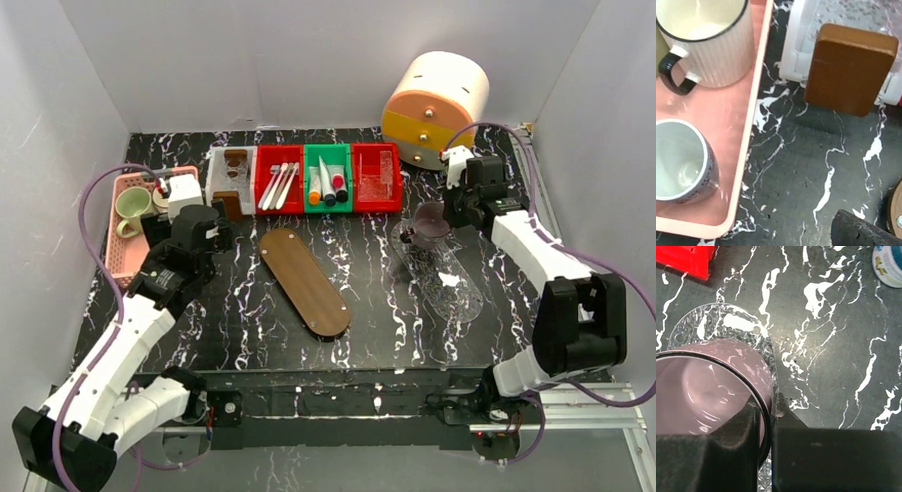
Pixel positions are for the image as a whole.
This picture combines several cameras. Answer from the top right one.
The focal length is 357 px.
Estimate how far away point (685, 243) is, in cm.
36.0
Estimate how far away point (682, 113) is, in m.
0.393
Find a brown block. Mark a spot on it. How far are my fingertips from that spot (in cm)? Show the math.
Where the fingertips would meet: at (724, 217), depth ≈ 14.9 cm
Brown block: at (849, 67), depth ≈ 27.8 cm
Ahead = object depth - fingertip depth = 27.8 - 14.9 = 12.9 cm
Right of the fingertips ≈ 9.6 cm
Down from the fingertips ≈ -10.3 cm
Distance = √(ahead² + right² + down²) = √(12.9² + 9.6² + (-10.3)²) = 19.1 cm
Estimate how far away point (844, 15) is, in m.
0.303
